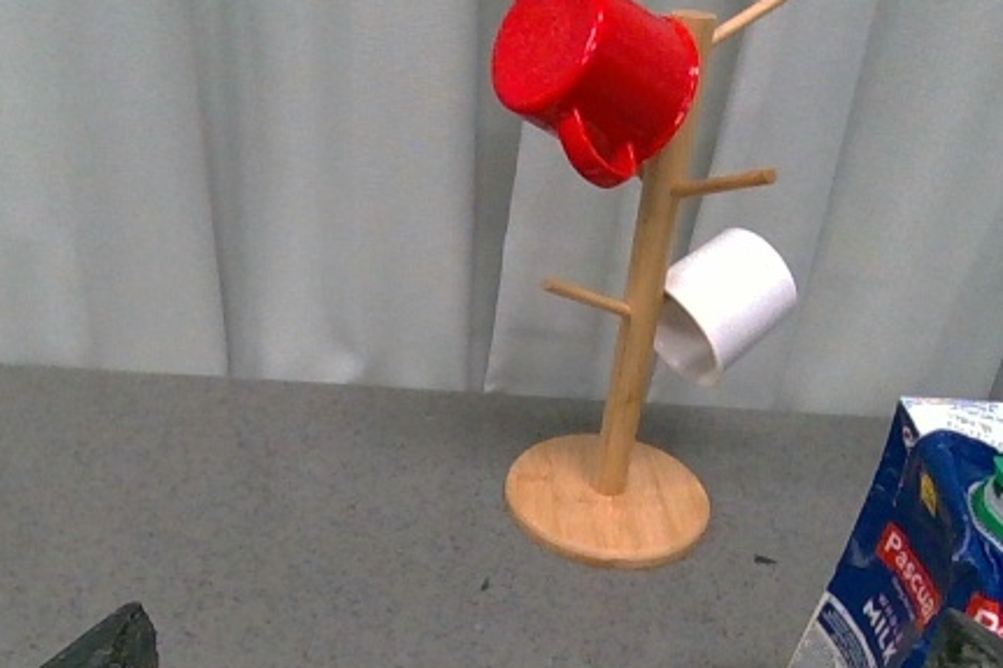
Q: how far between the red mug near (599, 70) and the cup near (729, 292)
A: Around 166 mm.
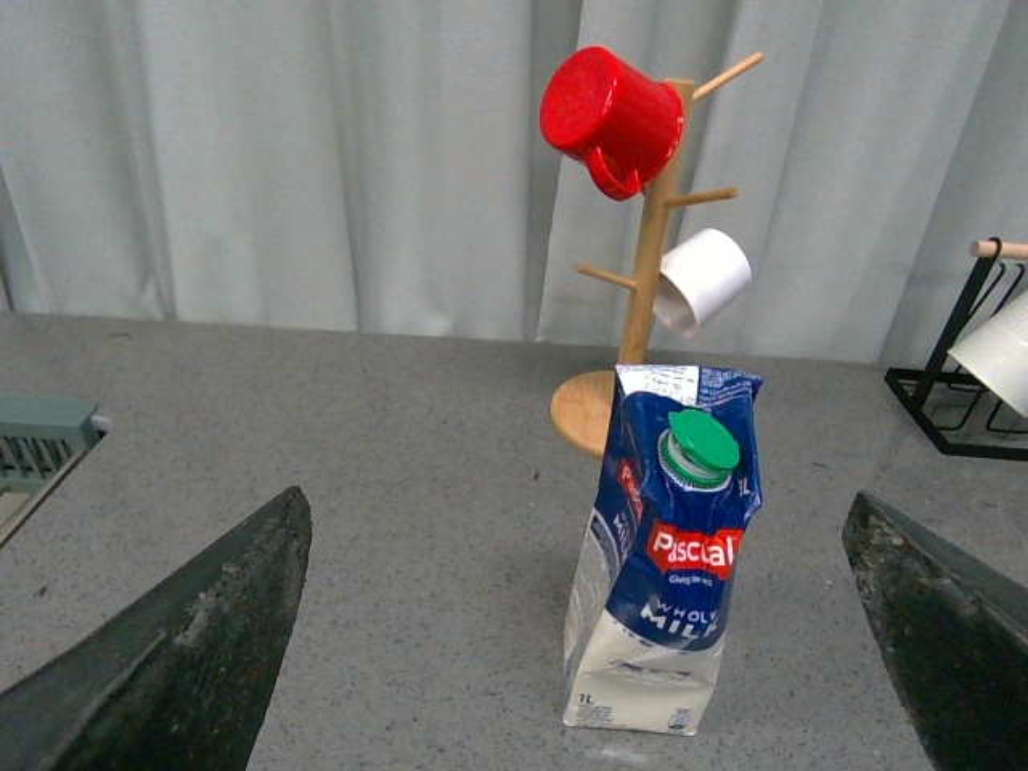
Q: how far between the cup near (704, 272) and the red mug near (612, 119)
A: Around 167 mm.
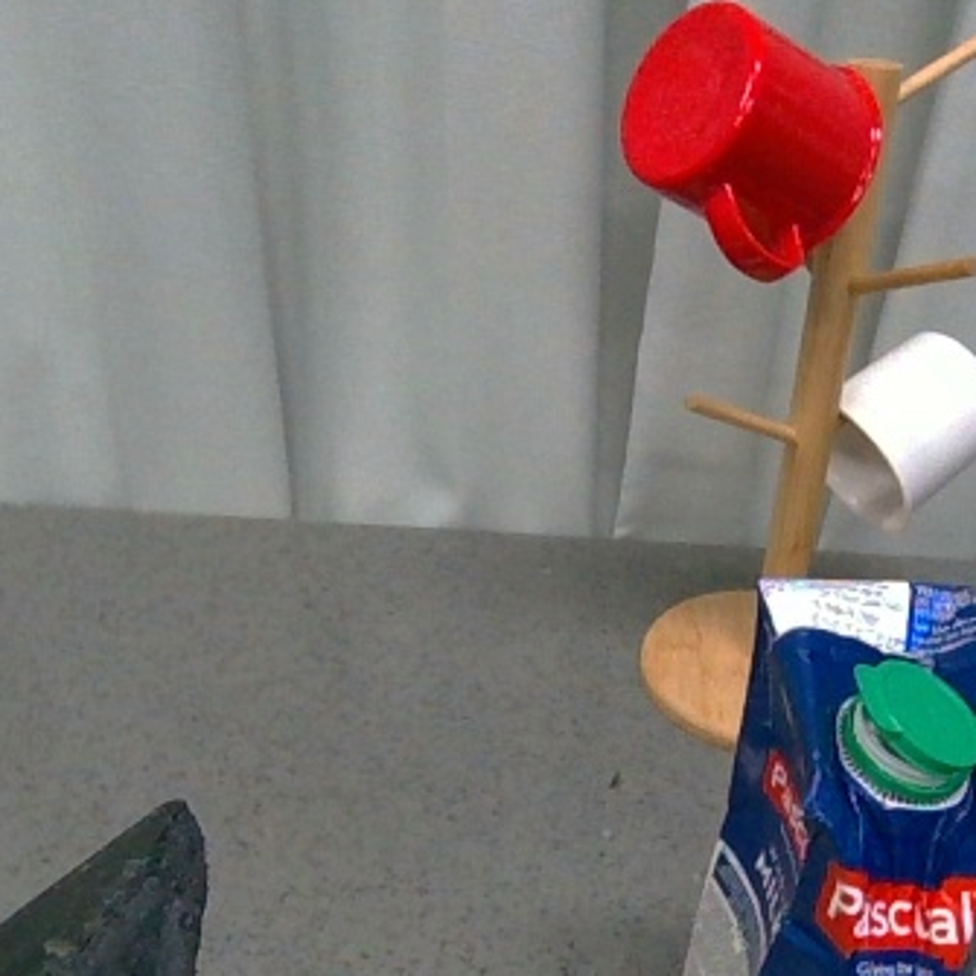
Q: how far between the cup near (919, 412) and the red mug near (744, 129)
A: Around 171 mm.
